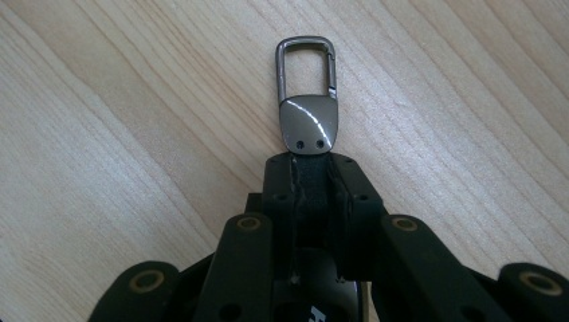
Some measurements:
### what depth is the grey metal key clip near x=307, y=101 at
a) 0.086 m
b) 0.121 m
a) 0.086 m

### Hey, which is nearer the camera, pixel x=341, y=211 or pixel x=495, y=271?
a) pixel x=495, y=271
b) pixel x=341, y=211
b) pixel x=341, y=211

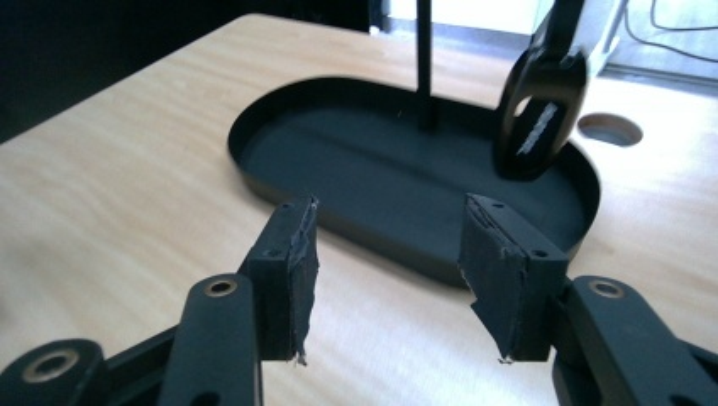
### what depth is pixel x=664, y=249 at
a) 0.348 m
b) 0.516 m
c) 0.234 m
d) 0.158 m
c) 0.234 m

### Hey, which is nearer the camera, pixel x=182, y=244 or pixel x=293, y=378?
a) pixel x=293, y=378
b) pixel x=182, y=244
a) pixel x=293, y=378

